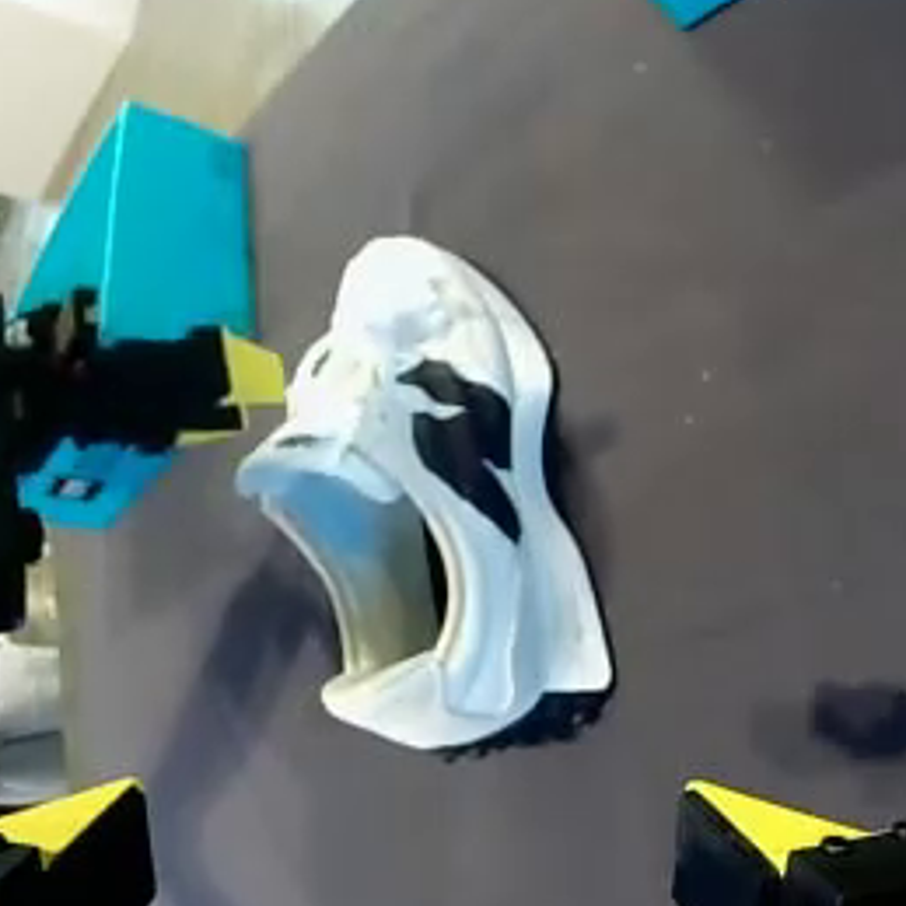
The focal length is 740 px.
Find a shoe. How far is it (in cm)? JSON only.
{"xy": [404, 473], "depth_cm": 29.8}
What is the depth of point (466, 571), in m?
0.293
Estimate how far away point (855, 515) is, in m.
0.250
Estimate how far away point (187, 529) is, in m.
0.655
